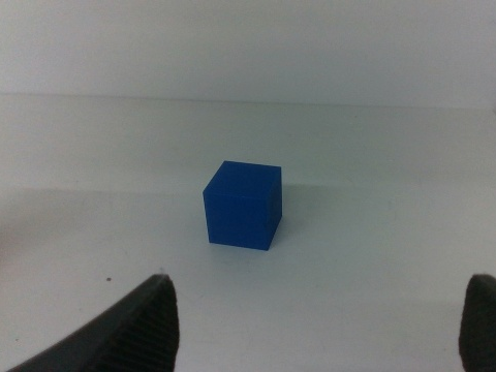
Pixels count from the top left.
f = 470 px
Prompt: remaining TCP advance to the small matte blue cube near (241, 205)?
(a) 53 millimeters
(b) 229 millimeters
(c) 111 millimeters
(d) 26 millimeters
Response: (b)

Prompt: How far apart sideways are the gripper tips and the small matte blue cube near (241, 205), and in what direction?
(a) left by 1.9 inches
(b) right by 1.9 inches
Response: (a)

